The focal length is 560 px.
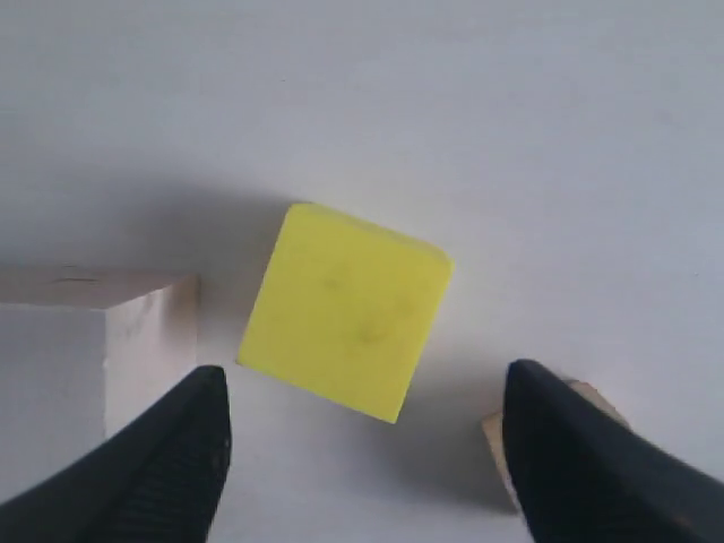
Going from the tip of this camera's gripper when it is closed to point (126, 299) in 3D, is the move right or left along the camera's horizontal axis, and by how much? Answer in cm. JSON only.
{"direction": "left", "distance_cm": 8.2}

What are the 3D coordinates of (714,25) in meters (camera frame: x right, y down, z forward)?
(0.147, -0.093, 0.233)

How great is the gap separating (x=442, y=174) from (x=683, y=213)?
0.335ft

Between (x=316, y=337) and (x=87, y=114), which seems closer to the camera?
(x=316, y=337)

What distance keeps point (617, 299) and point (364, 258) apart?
12.3 centimetres

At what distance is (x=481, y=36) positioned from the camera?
0.240 metres

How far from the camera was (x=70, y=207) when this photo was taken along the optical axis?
257 millimetres

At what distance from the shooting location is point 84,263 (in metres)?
0.258

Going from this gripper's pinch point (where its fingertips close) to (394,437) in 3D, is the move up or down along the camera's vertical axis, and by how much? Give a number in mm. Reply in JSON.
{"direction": "down", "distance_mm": 52}

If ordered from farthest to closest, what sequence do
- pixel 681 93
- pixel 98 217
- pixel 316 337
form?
1. pixel 98 217
2. pixel 681 93
3. pixel 316 337

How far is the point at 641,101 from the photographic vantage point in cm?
23.7

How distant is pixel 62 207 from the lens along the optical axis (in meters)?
0.257

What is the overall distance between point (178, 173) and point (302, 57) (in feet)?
0.250

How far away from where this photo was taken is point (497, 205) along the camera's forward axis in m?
0.244

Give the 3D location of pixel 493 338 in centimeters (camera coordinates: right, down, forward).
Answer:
(5.9, 4.0, 24.8)

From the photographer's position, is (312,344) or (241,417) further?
(241,417)

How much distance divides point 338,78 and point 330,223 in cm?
8.6

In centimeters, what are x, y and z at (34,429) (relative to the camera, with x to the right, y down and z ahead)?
(-10.3, 5.7, 17.8)

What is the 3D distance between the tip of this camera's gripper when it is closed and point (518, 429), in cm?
3.4

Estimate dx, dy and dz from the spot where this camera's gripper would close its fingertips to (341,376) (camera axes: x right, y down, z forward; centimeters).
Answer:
(-0.8, 1.0, 7.3)

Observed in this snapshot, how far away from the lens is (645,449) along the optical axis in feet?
0.270

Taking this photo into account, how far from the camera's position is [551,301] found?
0.245 metres

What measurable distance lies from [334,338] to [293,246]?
35 mm

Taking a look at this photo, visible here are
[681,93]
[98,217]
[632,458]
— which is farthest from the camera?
[98,217]

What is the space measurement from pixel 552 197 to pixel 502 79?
2.16 inches

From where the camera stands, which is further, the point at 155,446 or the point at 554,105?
the point at 554,105

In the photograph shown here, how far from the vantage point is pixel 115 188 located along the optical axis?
0.255m
